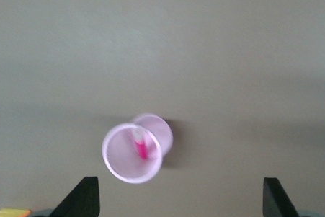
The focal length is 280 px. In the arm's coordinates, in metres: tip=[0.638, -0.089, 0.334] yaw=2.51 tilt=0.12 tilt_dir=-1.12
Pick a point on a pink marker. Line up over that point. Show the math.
Pink marker: pixel (142, 147)
Where the gripper would land: (213, 118)
Gap right in the picture ≈ -0.123 m
Gap up in the picture ≈ -0.048 m
Picture right, in the arm's axes = (cos(yaw), sin(yaw)) = (cos(2.51), sin(2.51)) = (-0.807, 0.590)
Picture up, in the arm's axes = (-sin(yaw), cos(yaw)) = (-0.590, -0.807)
Move = gap right × picture right + gap up × picture up = -0.123 × (-0.807, 0.590) + (-0.048) × (-0.590, -0.807) = (0.128, -0.034) m
New position = tip + move = (0.638, -0.089) + (0.128, -0.034) = (0.766, -0.123) m
Length of the move = √(0.128² + (-0.034)²) = 0.132 m
Lined up before moving (within 0.02 m)? 0.132 ≥ 0.02, so no
